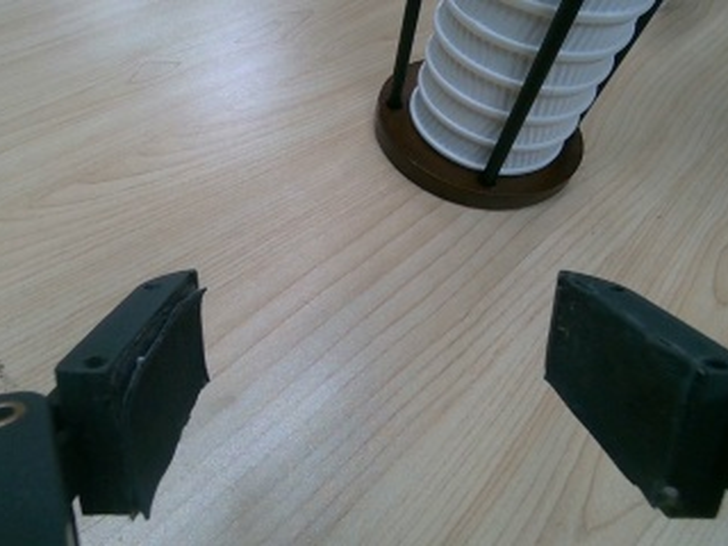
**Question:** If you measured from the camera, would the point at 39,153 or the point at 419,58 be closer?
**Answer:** point at 39,153

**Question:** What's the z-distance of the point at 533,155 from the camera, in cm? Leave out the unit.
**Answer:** 23.0

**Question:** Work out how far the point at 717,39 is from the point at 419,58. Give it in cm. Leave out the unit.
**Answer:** 22.8

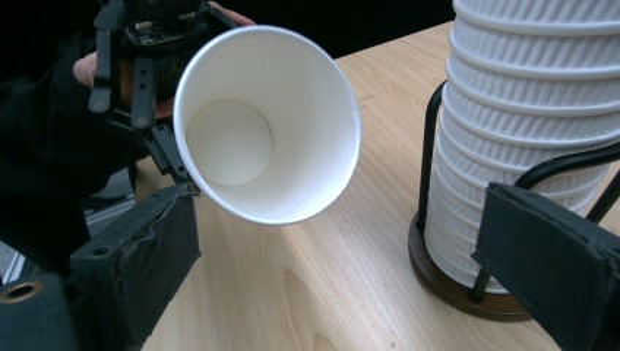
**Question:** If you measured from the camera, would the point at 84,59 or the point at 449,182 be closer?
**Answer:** point at 449,182

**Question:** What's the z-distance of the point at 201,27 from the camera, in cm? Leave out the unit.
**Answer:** 20.7

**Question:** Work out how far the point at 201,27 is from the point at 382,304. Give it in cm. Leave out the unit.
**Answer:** 22.5

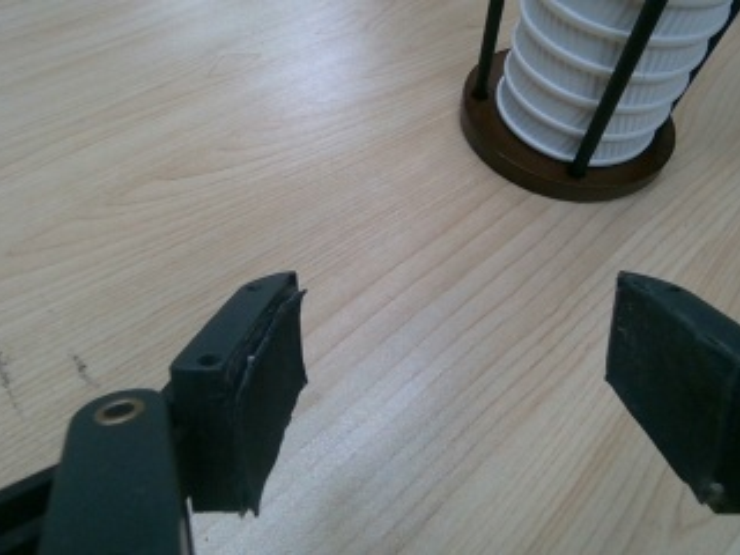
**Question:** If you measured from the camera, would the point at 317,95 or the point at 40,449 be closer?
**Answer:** point at 40,449

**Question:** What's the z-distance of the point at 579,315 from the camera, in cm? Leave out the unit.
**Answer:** 19.3

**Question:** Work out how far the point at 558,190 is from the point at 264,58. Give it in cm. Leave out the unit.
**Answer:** 17.2

